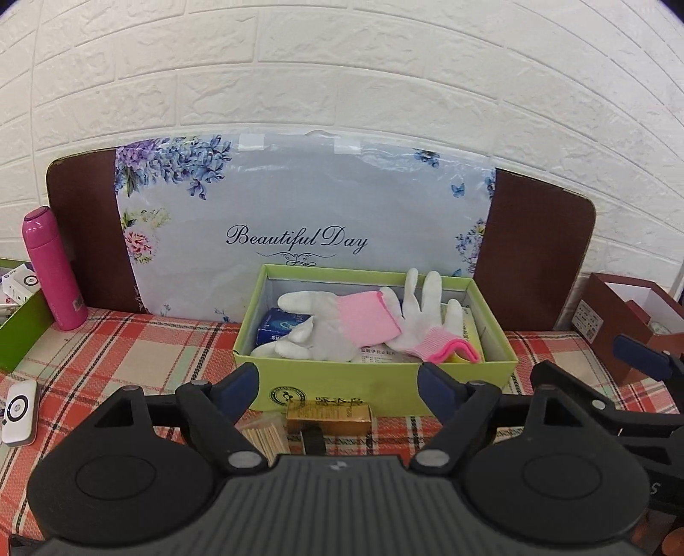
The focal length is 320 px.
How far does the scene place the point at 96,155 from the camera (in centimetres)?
30.6

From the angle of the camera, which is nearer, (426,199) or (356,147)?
(356,147)

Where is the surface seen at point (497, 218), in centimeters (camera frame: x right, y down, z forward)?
(20.8, -9.2, 36.8)

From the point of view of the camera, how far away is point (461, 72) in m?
0.291

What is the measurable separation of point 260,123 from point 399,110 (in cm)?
16.1

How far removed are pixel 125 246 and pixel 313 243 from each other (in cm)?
26.9

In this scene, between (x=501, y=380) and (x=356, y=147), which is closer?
(x=501, y=380)

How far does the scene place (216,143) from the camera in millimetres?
315

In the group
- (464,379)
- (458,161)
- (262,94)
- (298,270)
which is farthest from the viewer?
(298,270)

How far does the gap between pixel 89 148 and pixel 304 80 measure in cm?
31.4

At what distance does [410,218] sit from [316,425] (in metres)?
0.254

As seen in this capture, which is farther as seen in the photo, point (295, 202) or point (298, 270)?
point (298, 270)

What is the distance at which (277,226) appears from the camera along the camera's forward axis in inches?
14.49

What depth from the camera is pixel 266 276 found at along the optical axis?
15.64 inches

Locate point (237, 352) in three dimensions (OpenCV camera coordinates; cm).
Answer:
(-8.8, 5.6, 26.8)

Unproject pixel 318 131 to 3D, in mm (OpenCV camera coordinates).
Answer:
(-22, -178, 329)

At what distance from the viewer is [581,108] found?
11.69 inches

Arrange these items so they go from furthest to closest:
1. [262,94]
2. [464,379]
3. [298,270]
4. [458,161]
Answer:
[298,270], [458,161], [262,94], [464,379]

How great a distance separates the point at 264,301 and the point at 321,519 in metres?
0.351

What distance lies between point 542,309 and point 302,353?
411 millimetres

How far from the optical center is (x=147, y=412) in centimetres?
7.3

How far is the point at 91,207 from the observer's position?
0.339 m

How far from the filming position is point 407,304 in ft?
1.215
